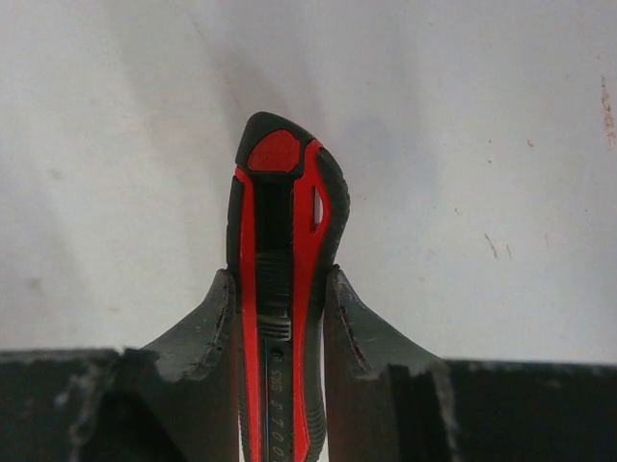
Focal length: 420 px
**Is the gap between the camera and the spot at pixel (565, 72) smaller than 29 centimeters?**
Yes

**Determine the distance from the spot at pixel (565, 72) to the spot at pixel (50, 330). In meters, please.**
0.281 meters

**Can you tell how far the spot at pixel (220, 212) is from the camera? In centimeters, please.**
18.9 centimeters

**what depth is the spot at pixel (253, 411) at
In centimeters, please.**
14.3 centimeters

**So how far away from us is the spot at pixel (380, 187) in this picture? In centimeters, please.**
16.6 centimeters

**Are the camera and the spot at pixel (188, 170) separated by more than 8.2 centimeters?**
Yes

